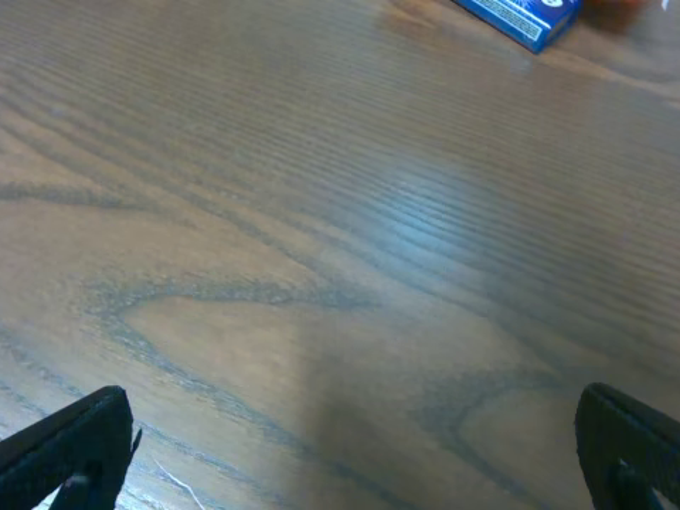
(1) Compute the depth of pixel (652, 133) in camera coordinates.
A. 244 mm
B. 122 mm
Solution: A
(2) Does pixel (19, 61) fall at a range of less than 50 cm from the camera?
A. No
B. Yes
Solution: B
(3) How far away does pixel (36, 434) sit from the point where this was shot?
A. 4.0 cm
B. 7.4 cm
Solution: B
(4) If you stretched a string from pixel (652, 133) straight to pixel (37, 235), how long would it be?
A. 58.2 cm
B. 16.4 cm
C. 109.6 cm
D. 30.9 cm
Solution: D
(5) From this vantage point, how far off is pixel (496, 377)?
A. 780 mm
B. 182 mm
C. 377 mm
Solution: B
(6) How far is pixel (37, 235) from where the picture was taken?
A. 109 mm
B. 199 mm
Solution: B
